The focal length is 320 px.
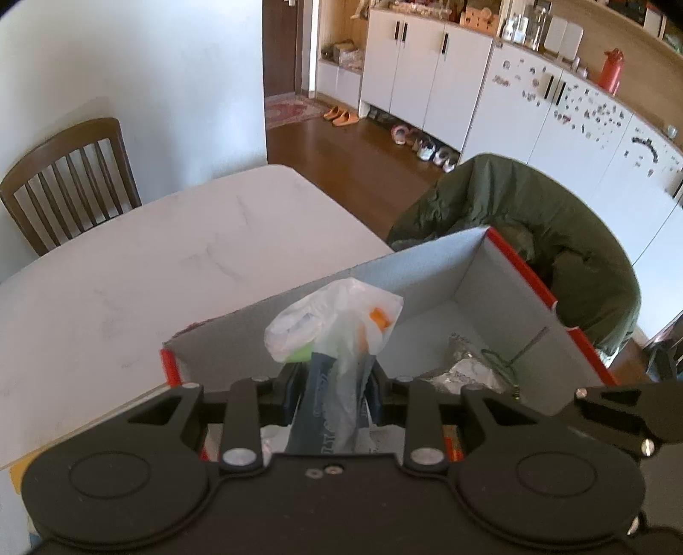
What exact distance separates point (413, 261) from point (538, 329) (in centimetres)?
12.9

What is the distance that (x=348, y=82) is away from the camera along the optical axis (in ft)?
7.13

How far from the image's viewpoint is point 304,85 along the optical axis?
251.2cm

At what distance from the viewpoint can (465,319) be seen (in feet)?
1.06

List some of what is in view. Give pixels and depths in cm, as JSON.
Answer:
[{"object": "plastic bag", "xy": [337, 324], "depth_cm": 12.4}, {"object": "green jacket", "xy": [534, 231], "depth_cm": 52.4}]

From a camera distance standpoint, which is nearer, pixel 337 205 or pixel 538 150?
pixel 337 205

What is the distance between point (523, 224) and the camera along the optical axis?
537 millimetres

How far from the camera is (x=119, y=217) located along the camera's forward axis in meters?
0.39

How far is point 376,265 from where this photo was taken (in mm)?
224

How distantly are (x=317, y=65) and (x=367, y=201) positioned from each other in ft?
5.58

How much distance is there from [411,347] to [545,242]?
419 millimetres

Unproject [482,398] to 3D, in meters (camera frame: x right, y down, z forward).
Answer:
(0.045, 0.033, 0.086)

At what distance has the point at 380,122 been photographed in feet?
7.35

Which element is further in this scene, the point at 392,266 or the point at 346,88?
the point at 346,88

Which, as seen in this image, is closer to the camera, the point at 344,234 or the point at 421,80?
the point at 344,234

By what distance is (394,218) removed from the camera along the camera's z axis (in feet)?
5.24

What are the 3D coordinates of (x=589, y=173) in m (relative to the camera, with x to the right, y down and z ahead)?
(1.246, -0.576, 1.111)

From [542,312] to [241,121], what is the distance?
1185 millimetres
